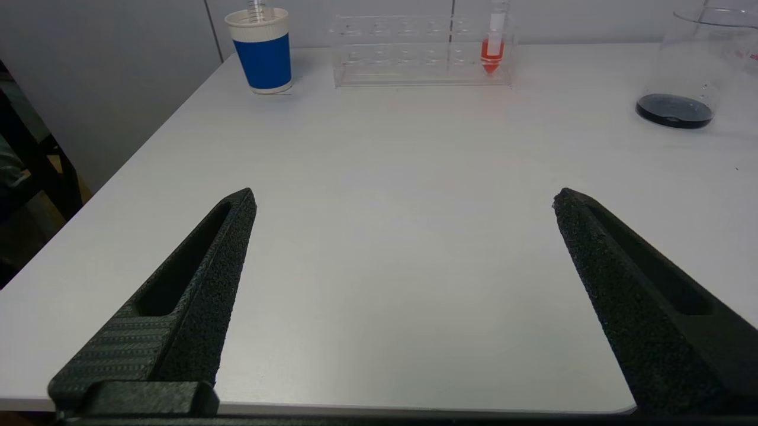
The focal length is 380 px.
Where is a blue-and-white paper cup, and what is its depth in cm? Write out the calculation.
Position in the image: (262, 37)
Endpoints: (238, 53), (289, 50)
Apparent size = √((289 − 238)² + (53 − 50)²) = 51 px
Actual size ≈ 6.3 cm
Distance from the camera = focal length × actual size ÷ apparent size = 380 × 6.3 ÷ 51 = 46.9 cm
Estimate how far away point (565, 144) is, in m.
0.394
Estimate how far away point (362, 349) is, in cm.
22.9
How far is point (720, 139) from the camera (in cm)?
38.9
